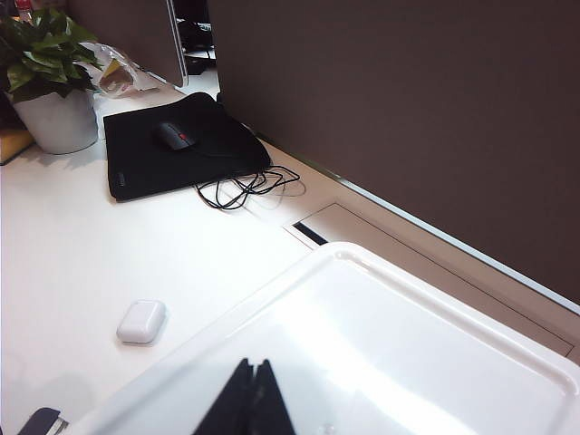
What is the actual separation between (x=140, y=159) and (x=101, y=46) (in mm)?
579

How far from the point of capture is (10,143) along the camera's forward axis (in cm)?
85.2

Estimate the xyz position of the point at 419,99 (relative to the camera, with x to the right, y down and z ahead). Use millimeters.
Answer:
(155, -147, 518)

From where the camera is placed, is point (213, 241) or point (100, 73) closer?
point (213, 241)

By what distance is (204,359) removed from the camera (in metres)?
0.165

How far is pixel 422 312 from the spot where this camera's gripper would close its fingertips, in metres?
0.110

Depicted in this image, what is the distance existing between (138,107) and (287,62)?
20.62 inches

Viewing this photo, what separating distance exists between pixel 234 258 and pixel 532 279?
393 millimetres

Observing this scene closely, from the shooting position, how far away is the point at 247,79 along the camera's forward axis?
80.8 centimetres

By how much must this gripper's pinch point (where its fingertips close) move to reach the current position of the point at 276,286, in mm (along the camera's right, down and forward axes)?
(0, -4, 99)

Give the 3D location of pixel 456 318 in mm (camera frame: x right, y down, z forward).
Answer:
(70, 44, 180)

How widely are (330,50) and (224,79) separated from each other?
0.351 metres

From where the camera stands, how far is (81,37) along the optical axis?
2.472 feet

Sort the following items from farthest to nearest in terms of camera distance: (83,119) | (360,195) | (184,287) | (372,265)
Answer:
1. (83,119)
2. (360,195)
3. (184,287)
4. (372,265)

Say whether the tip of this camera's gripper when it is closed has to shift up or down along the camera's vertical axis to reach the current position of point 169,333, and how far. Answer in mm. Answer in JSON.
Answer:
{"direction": "down", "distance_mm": 100}

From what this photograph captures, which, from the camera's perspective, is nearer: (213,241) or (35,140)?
(213,241)

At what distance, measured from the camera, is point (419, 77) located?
50.5cm

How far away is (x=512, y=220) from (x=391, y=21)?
0.919ft

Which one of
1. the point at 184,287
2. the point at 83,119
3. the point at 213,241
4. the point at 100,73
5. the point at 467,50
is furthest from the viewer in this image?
the point at 100,73

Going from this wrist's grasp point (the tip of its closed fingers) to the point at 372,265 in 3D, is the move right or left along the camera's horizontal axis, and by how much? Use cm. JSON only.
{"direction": "right", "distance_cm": 4.8}

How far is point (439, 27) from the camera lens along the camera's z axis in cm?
45.5

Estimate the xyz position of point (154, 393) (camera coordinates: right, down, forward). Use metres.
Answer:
(-0.053, 0.067, 0.156)

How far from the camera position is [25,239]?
0.634 meters

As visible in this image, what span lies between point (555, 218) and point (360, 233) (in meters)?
0.252

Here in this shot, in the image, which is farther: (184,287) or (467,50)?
(184,287)

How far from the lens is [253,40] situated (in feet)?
2.424

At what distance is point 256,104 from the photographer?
2.709 feet
